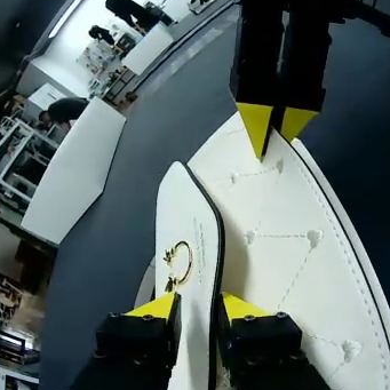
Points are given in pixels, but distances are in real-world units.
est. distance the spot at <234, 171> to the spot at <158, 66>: 118.7 centimetres
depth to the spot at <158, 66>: 112.6 centimetres
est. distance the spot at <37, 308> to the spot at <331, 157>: 458.1 centimetres
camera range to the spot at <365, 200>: 13.2 centimetres
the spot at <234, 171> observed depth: 15.8 centimetres
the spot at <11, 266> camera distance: 313.8 centimetres
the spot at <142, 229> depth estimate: 32.4 centimetres
